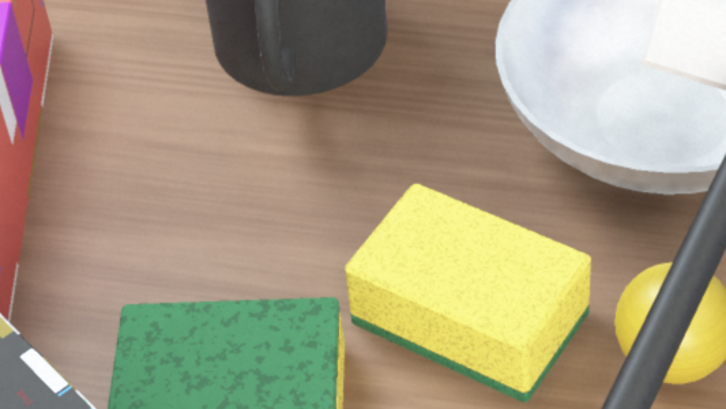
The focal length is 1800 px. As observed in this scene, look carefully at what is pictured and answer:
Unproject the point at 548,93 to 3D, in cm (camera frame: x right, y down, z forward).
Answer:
(8.8, -5.3, 85.1)

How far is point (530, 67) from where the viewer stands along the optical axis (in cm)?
85.0

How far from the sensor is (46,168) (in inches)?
33.86

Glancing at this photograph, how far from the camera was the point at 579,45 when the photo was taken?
2.859ft

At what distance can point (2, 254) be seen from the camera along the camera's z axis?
31.09 inches

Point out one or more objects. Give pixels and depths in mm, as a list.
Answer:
- bowl (600,75): 869 mm
- sponge (229,379): 727 mm

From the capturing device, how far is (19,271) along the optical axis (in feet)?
2.68

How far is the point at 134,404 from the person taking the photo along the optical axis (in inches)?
28.42

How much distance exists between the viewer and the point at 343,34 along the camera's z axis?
86.1cm

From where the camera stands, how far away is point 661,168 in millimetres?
766
